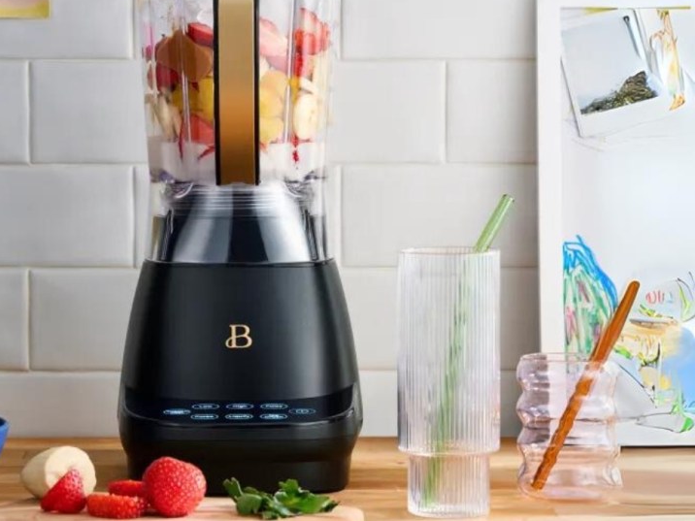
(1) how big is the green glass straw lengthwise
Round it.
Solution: 0.2 m.
